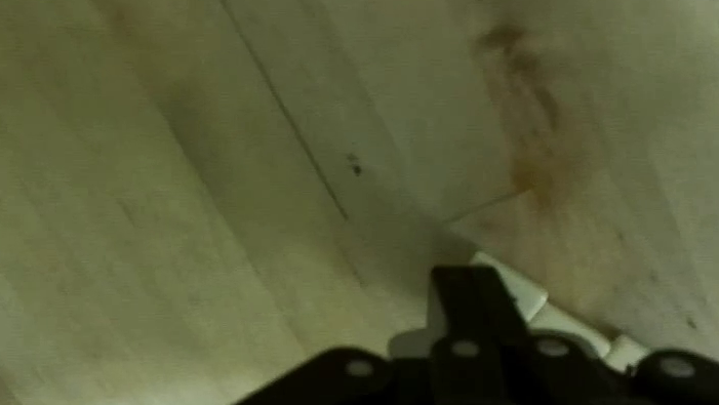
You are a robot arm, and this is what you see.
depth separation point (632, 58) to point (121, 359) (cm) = 5.4
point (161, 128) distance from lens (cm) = 17.8
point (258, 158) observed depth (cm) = 17.6
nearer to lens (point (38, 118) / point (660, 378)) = point (660, 378)
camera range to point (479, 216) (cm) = 17.0
